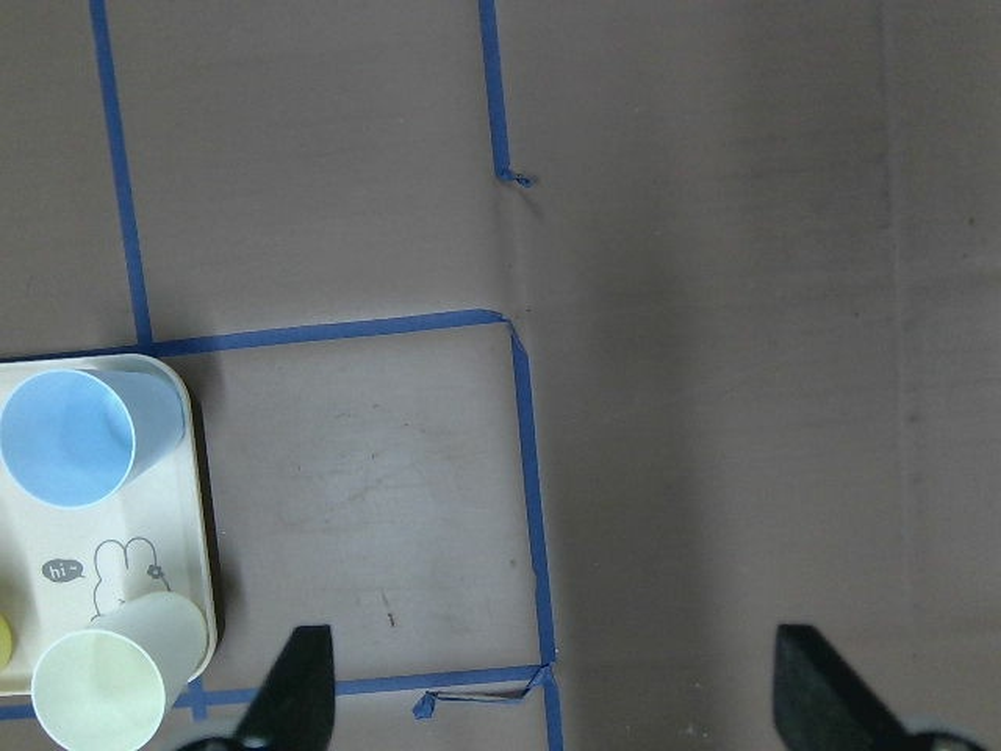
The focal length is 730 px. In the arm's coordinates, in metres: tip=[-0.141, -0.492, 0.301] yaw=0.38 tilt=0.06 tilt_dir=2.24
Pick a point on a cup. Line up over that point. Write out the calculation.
Cup: pixel (105, 684)
Where the gripper would land: (536, 441)
Gap right in the image ~ -0.275 m
Gap up in the image ~ -0.144 m
Image right, in the arm's axes = (cos(yaw), sin(yaw)) = (cos(0.38), sin(0.38)) = (0.929, 0.371)
Image up, in the arm's axes = (-sin(yaw), cos(yaw)) = (-0.371, 0.929)
Move = gap right * image right + gap up * image up = -0.275 * (0.929, 0.371) + (-0.144) * (-0.371, 0.929) = (-0.202, -0.236) m
Goal = tip + move = (-0.141, -0.492) + (-0.202, -0.236) = (-0.343, -0.728) m
Length of the move = sqrt((-0.202)**2 + (-0.236)**2) = 0.311 m
Already lined up (within 0.02 m)? 0.311 >= 0.02, so no
